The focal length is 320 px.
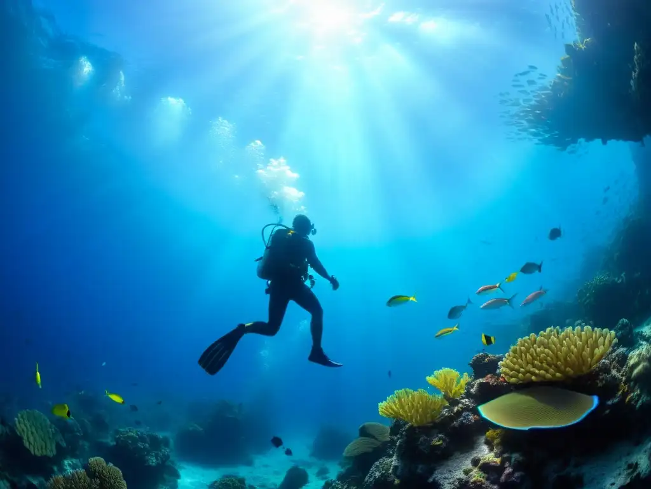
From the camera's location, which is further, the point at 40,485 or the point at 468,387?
the point at 40,485

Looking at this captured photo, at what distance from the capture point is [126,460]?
38.4 feet

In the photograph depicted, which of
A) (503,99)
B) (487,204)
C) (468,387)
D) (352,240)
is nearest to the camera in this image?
(468,387)

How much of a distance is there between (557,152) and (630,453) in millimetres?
42333

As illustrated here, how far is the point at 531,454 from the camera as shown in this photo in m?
2.89

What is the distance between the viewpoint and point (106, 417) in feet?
80.6

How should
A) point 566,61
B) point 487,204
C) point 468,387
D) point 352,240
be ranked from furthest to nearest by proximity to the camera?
point 352,240 > point 487,204 > point 566,61 > point 468,387

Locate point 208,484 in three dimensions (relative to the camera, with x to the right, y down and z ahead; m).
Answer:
(-5.35, 10.95, 14.63)

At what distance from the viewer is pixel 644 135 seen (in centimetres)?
1216

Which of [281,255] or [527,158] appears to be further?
[527,158]

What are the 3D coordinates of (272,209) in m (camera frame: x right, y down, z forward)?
(-8.68, -5.67, 52.44)

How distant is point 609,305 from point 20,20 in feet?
134

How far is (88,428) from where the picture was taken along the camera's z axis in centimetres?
1560

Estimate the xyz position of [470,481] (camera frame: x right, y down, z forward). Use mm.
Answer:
(1416, 2313, 3141)

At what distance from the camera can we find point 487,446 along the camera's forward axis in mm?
3531

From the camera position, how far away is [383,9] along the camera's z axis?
66.8 feet

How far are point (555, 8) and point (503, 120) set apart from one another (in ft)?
30.9

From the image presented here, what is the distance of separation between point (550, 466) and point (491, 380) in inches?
53.3

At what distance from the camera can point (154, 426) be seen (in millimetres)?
27312

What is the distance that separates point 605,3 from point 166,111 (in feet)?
119

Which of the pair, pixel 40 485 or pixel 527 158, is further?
pixel 527 158

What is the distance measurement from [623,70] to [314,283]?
44.5 ft

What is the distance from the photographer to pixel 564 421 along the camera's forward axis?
8.27ft
